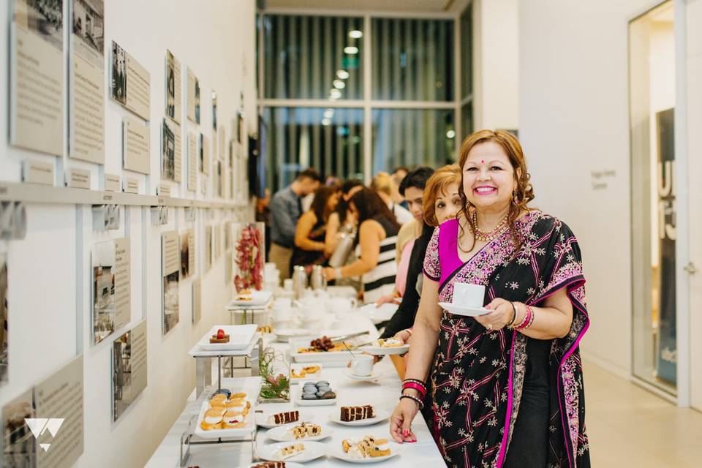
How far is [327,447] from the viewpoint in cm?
165

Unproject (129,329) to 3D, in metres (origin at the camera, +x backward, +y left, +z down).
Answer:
(-1.82, 0.65, 0.28)

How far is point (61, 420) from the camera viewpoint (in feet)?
4.17

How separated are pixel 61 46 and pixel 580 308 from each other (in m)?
1.49

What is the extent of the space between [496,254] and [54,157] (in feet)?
3.92

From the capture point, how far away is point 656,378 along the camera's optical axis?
183 inches

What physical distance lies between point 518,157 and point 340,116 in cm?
828

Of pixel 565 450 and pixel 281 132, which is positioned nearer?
pixel 565 450

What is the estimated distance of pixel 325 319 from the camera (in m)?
3.59

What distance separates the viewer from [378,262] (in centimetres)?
460

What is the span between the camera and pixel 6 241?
107cm

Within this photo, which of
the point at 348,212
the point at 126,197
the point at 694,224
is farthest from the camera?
the point at 348,212

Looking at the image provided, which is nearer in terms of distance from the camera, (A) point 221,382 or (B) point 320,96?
(A) point 221,382

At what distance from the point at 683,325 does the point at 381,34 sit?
7.13 meters

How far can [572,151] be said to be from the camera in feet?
19.2

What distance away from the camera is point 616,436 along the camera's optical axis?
371 centimetres

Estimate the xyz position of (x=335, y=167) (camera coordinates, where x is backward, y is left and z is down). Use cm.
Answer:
(-989, 25, -105)

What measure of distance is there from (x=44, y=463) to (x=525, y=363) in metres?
1.26

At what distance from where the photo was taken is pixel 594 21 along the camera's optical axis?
214 inches

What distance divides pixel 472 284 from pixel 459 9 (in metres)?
9.08

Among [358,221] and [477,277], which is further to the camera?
[358,221]

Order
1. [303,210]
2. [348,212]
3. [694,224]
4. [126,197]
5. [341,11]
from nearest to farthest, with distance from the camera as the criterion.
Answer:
1. [126,197]
2. [694,224]
3. [348,212]
4. [303,210]
5. [341,11]

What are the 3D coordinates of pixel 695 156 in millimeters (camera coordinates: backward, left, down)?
(-4066, -2249, -508)
